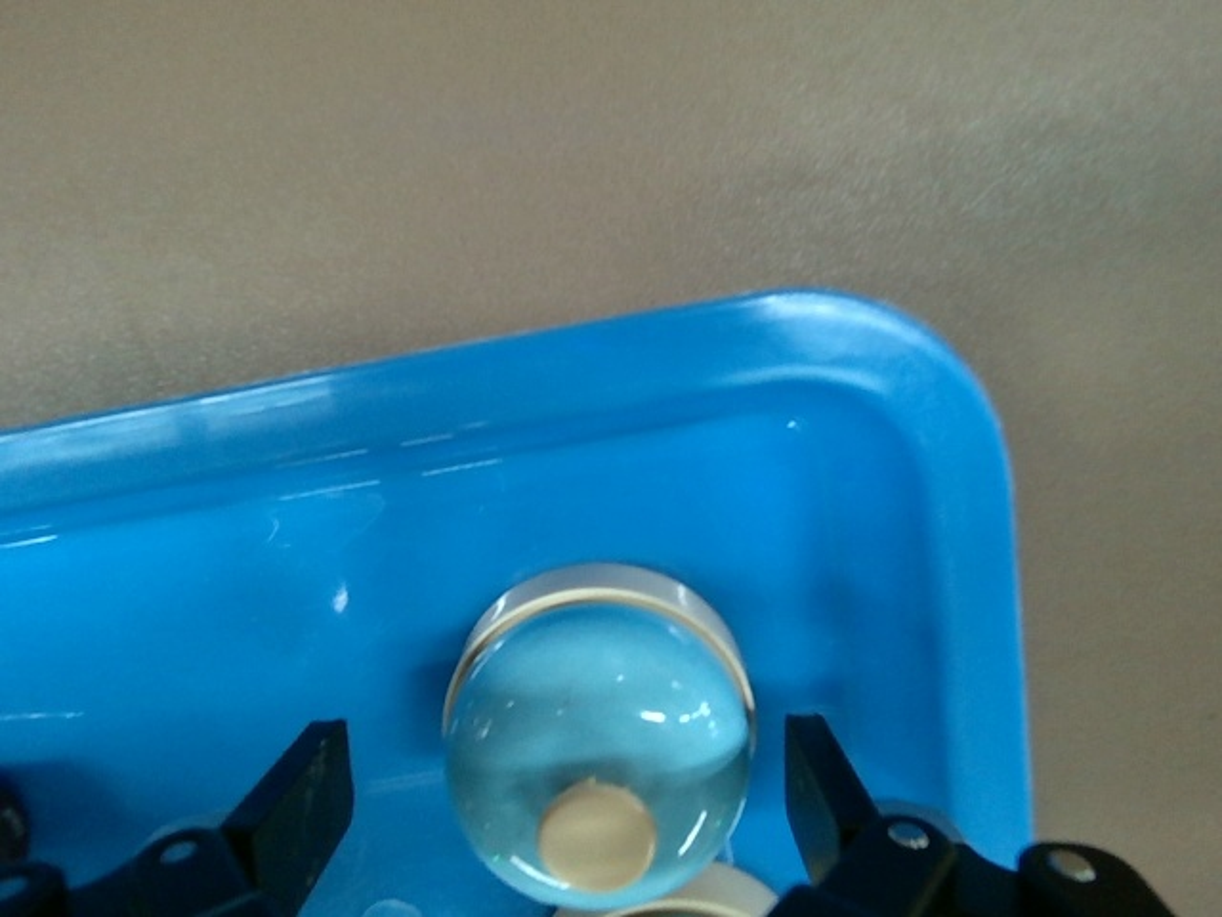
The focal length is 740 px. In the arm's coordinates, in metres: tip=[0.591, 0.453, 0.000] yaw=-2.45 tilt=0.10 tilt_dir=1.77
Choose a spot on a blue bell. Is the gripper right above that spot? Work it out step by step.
Blue bell: at (602, 726)
Going straight down, the gripper lands at: (566, 730)
Error right in the picture: about 0.011 m
Error up in the picture: about 0.022 m
Picture right, in the arm's axes = (cos(yaw), sin(yaw)) = (cos(-2.45), sin(-2.45)) = (-0.770, -0.638)
Picture up, in the arm's axes = (-sin(yaw), cos(yaw)) = (0.638, -0.770)
Move = error right * picture right + error up * picture up = 0.011 * (-0.770, -0.638) + 0.022 * (0.638, -0.770) = (0.006, -0.024) m
New position = tip + move = (0.591, 0.453) + (0.006, -0.024) = (0.597, 0.429) m
Length of the move = sqrt(0.006^2 + (-0.024)^2) = 0.025 m
Lined up (within 0.02 m)? 0.025 >= 0.02, so no
